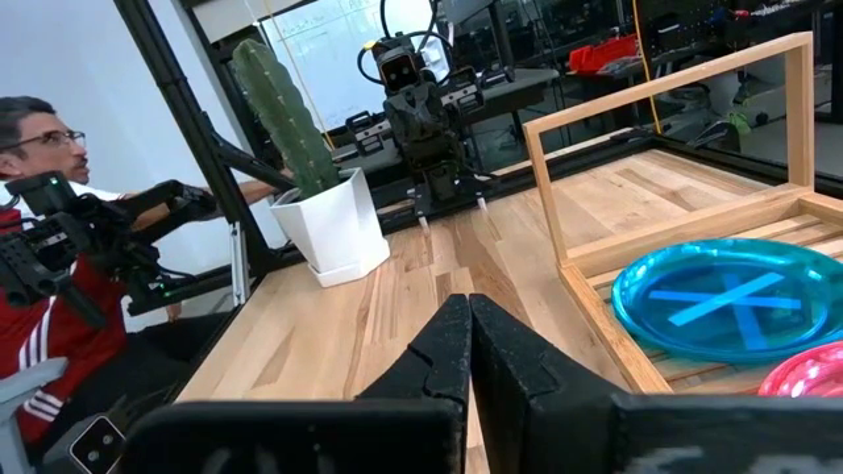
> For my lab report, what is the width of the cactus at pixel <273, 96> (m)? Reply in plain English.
The span of the cactus at pixel <273, 96> from edge to edge is 0.061 m.
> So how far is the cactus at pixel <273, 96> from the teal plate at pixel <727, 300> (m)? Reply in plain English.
The real-world distance between the cactus at pixel <273, 96> and the teal plate at pixel <727, 300> is approximately 0.550 m.
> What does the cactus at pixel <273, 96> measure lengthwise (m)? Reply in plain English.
The actual length of the cactus at pixel <273, 96> is close to 0.217 m.
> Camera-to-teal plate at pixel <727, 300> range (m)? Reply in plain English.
The range from the camera to the teal plate at pixel <727, 300> is 0.339 m.
